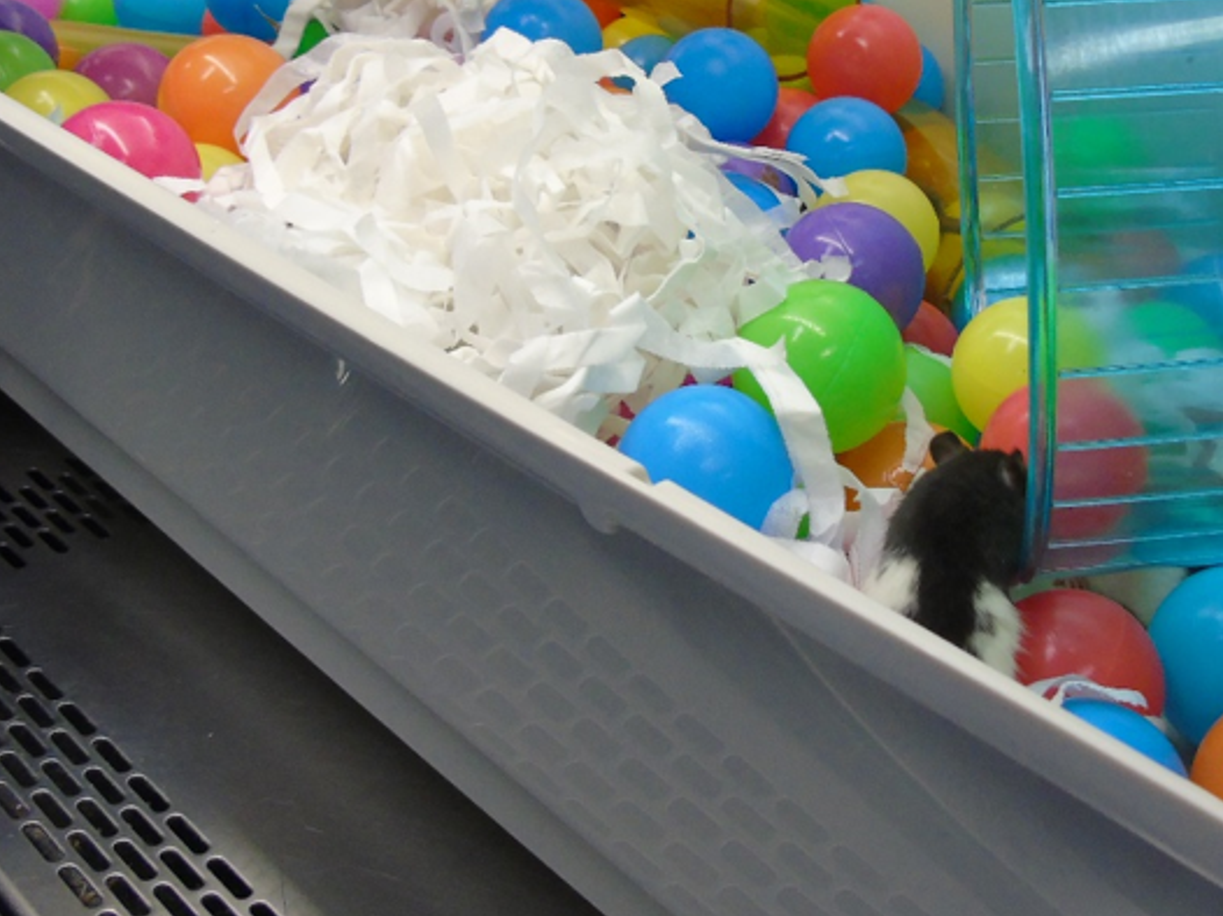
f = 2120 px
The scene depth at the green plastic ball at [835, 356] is 80.7 cm.
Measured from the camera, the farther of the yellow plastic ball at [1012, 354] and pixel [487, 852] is the yellow plastic ball at [1012, 354].
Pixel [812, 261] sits 89.2 cm from the camera.
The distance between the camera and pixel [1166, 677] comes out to 72.7 cm.
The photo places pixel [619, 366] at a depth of 78.3 cm.
